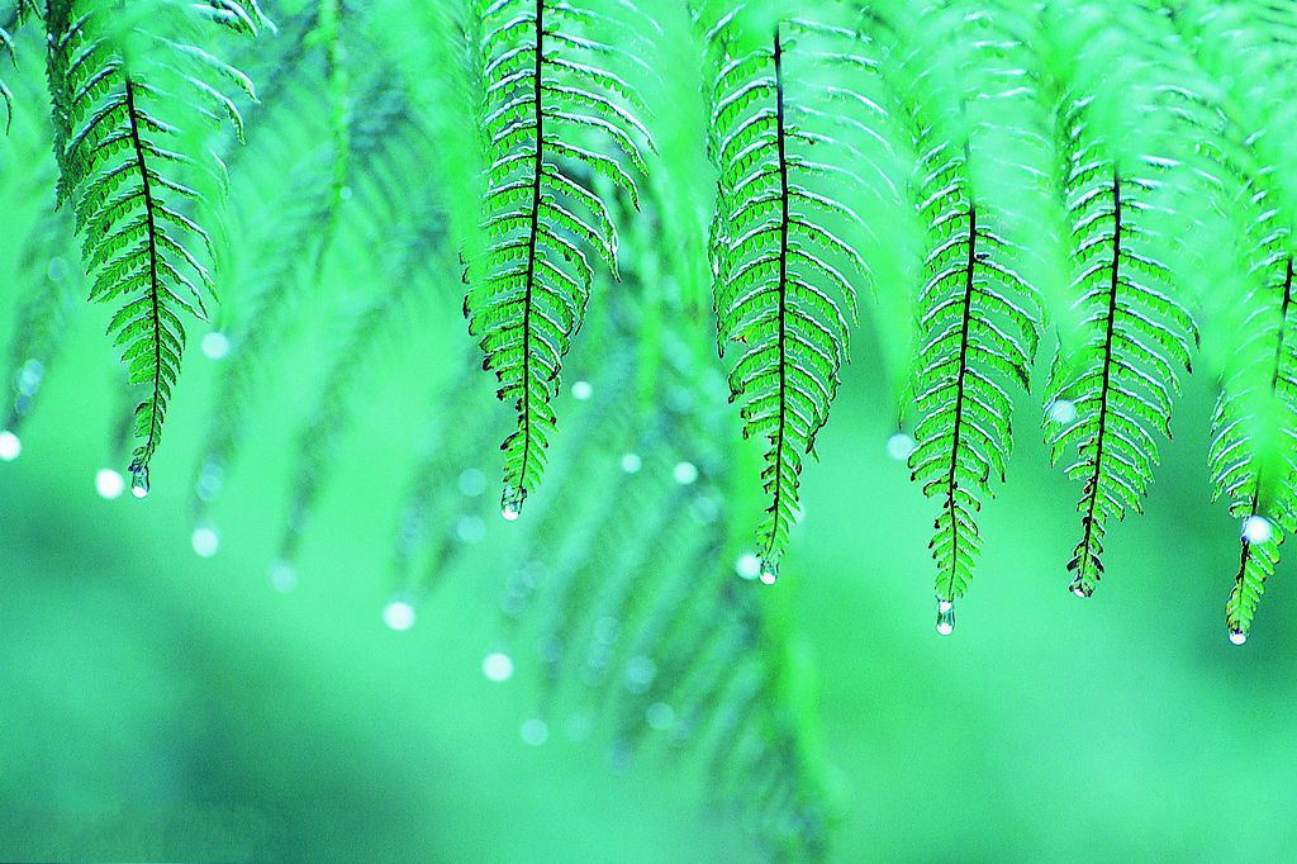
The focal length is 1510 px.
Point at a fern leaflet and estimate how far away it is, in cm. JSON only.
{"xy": [782, 257], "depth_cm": 25.7}
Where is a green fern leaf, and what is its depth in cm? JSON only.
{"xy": [1113, 355], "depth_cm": 26.4}
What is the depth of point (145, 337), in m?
0.262
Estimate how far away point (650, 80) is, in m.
0.255
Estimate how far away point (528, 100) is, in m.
0.258
